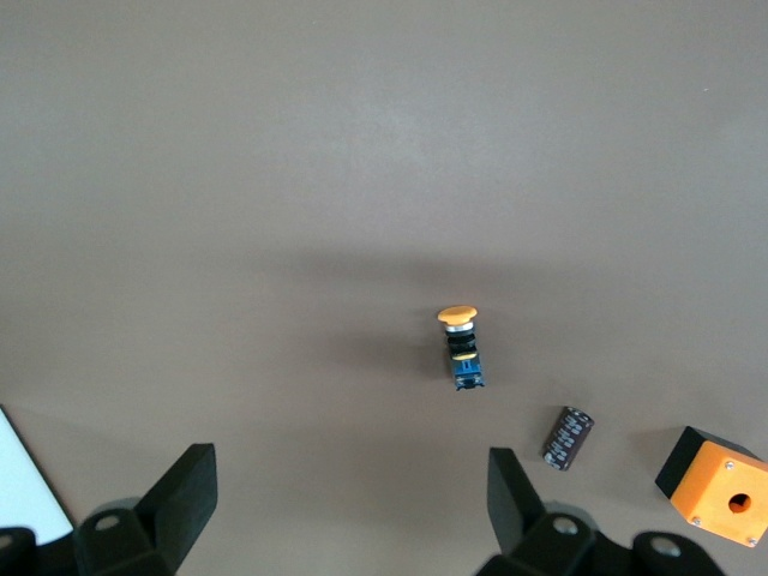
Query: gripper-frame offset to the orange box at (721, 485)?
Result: It's 0.334 metres right, 0.158 metres down and 0.256 metres forward in the gripper's frame.
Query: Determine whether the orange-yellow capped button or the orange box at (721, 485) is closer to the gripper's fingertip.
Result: It's the orange-yellow capped button.
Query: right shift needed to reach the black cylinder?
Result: Yes
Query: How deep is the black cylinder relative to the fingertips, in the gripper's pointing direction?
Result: Looks like 0.298 metres.
